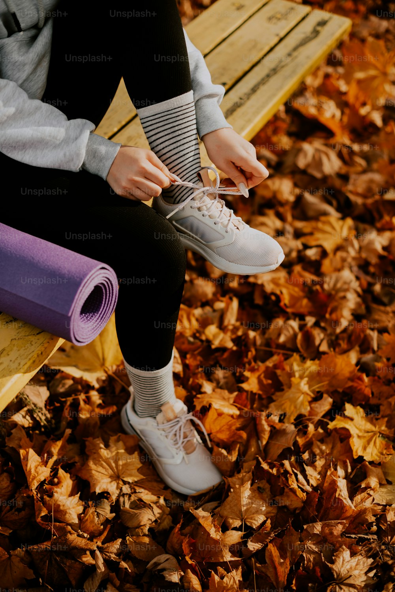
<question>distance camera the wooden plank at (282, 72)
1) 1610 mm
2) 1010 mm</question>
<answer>1</answer>
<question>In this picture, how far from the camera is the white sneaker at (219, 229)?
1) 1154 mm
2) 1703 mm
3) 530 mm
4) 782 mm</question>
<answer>1</answer>
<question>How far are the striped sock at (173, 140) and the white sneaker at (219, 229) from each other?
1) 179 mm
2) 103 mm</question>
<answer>1</answer>
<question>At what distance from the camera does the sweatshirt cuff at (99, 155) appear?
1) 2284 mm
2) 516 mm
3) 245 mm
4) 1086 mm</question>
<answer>4</answer>
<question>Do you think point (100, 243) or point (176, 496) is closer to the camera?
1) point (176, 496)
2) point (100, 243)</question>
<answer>2</answer>
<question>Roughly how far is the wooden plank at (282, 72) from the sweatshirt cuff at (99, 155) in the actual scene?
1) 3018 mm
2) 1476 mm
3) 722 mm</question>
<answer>3</answer>
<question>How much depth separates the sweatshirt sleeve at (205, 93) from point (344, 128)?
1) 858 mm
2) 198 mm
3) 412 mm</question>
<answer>1</answer>
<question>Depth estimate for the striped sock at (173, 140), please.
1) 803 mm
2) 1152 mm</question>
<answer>2</answer>
